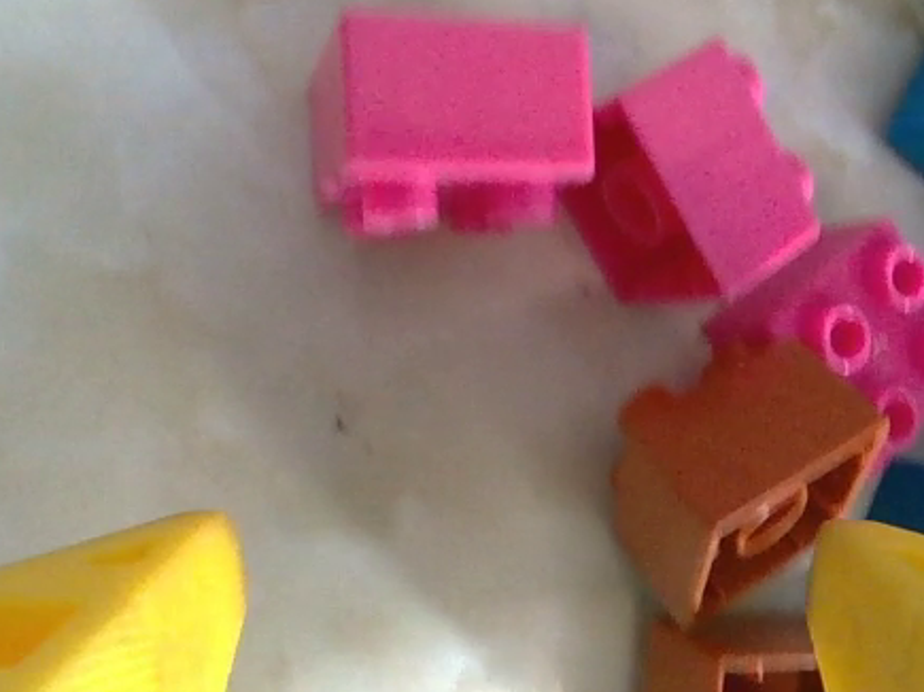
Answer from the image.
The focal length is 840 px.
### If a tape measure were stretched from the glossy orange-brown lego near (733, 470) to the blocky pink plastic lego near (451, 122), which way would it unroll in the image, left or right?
left

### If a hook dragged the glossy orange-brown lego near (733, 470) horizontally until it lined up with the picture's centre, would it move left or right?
left

